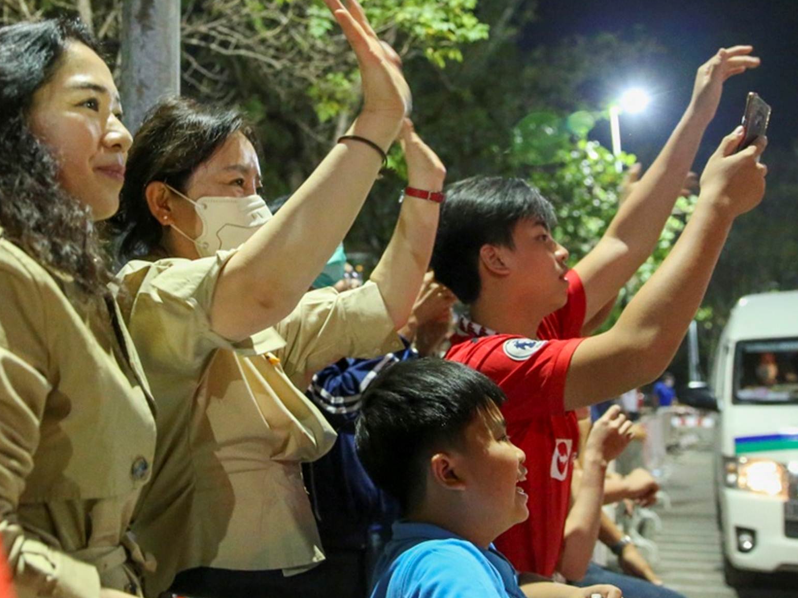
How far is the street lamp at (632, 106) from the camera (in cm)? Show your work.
Edge pixels: (647, 91), (612, 151)
Physical span ~ 32.5 cm
Span in pixels = sqrt((647 - 612)**2 + (151 - 91)**2) = 69 px
Focal length ~ 1070 px
Depth = focal length * physical span / span in pixels = 1070 * 32.5 / 69 = 504.0 cm
